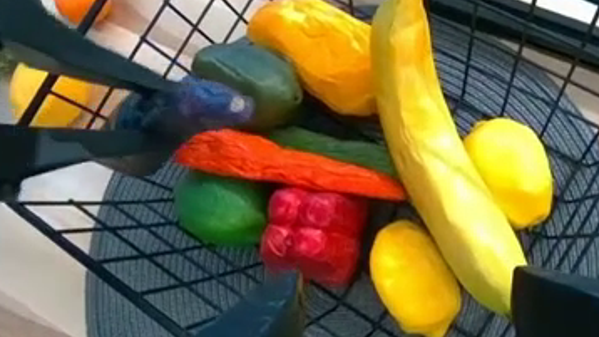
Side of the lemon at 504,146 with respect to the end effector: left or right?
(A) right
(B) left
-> (A) right
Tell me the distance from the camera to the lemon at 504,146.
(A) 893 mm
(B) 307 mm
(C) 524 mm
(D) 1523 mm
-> (B) 307 mm
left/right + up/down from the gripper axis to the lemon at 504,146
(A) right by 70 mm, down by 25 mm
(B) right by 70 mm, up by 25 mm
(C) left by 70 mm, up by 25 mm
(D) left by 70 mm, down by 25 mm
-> (A) right by 70 mm, down by 25 mm
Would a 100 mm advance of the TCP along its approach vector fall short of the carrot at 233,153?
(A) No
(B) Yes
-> (B) Yes
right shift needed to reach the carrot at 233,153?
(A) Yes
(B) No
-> (B) No
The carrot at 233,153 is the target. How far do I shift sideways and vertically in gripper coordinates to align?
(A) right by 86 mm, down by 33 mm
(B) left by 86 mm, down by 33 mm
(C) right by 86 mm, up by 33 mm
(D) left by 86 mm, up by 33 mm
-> (B) left by 86 mm, down by 33 mm
